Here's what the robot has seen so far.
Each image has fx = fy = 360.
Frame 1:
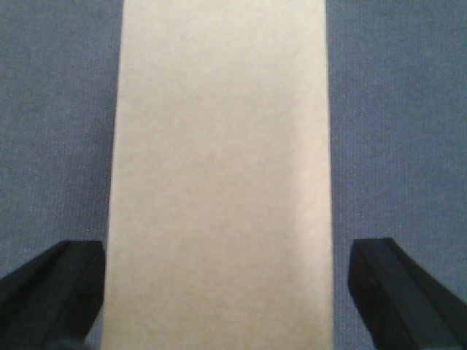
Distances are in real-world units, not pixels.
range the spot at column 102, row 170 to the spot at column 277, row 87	17 cm
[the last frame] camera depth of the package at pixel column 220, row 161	9 cm
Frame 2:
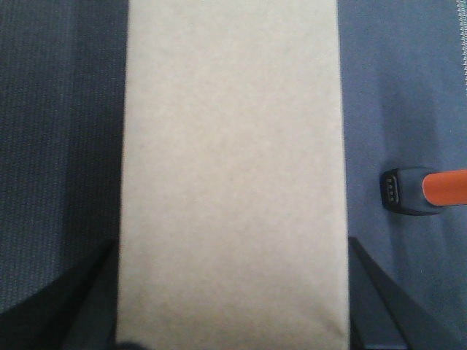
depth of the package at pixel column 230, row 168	8 cm
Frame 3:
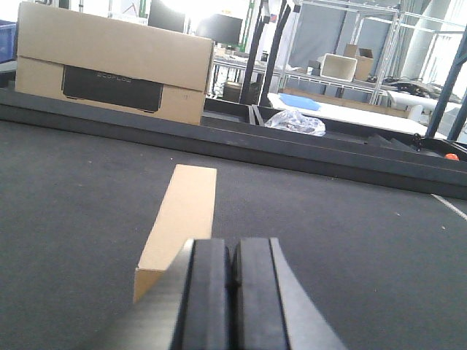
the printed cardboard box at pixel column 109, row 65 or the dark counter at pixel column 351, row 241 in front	the dark counter
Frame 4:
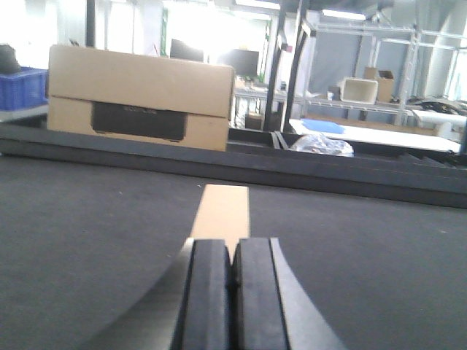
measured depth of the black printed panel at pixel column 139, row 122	96 cm
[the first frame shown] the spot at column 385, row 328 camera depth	8 cm
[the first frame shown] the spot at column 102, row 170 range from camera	24 cm
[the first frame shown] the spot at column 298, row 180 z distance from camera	9 cm
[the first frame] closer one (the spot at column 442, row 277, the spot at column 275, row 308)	the spot at column 275, row 308
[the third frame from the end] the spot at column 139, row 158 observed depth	8 cm
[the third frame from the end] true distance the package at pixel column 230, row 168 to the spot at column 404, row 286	33 cm
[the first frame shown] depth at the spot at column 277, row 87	9 cm
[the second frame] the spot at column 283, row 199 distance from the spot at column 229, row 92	3 cm
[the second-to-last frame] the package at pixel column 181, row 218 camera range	34 cm
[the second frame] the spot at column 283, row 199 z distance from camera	8 cm
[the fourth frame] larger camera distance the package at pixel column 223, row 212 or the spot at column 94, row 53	the spot at column 94, row 53
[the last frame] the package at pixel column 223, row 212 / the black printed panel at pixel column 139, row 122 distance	64 cm
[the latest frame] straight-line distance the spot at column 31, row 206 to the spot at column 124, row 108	36 cm
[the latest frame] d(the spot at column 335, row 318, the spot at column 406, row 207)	55 cm
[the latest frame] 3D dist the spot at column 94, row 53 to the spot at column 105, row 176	32 cm
